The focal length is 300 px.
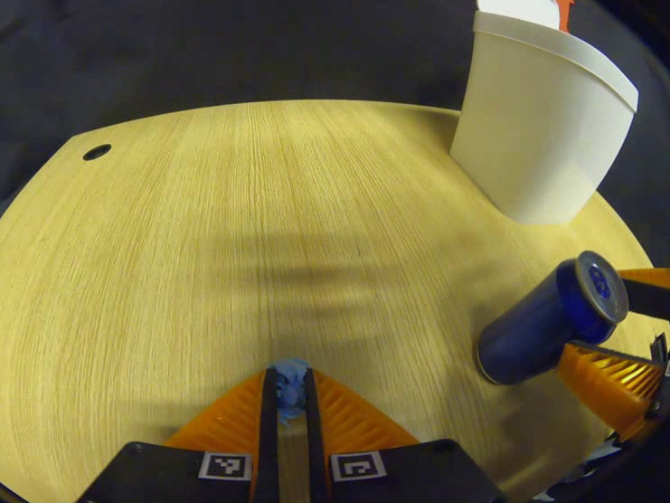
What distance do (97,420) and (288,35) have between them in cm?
54.0

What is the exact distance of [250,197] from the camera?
261mm

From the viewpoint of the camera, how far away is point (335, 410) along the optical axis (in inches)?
3.35

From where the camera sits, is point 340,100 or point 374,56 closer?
point 374,56

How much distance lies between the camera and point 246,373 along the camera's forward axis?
16.0cm

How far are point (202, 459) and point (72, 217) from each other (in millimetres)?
327

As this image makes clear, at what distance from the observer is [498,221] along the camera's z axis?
0.934ft

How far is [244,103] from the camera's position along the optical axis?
40.2cm

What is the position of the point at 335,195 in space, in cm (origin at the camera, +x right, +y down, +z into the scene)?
(0.1, -6.1, 27.4)

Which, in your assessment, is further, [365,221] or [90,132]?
[90,132]

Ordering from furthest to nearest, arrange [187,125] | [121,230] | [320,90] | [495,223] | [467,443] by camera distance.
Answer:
1. [320,90]
2. [187,125]
3. [495,223]
4. [121,230]
5. [467,443]

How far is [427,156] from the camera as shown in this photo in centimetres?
34.8

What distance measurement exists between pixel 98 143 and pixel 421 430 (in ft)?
1.85

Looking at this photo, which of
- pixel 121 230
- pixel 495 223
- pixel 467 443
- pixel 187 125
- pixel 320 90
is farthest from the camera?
pixel 320 90

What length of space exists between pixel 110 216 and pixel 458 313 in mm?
337

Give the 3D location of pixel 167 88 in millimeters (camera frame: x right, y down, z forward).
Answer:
(-245, -293, 326)

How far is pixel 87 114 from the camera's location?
0.975 feet

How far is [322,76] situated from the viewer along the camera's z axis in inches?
15.36

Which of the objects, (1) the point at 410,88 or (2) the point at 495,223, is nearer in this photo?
(2) the point at 495,223

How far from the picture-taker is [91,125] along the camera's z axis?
12.59 inches

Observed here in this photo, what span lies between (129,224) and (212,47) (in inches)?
12.45

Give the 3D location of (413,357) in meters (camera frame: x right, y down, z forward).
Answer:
(0.056, 0.081, 0.181)

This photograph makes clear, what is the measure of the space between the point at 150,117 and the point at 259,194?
31.3cm
